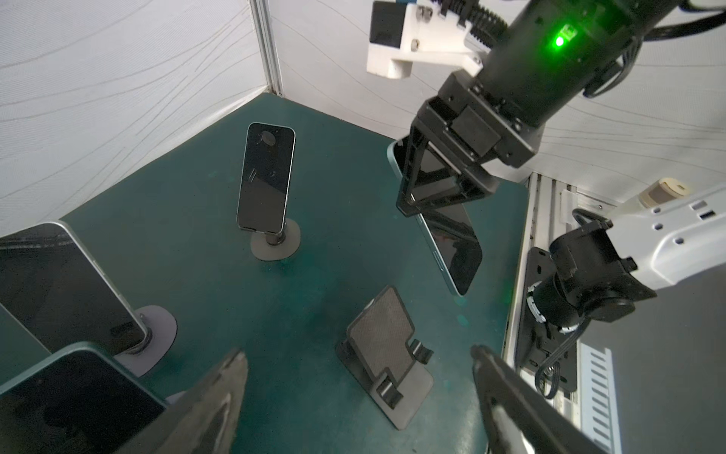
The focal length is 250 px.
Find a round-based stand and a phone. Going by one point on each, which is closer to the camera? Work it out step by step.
Round-based stand: pixel (268, 252), depth ≈ 41.2 cm
Phone: pixel (270, 140), depth ≈ 36.2 cm
Comparison: 36.2 < 41.2
Answer: phone
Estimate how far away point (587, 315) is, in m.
0.300
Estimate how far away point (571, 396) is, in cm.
31.4
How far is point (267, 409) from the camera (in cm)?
29.4
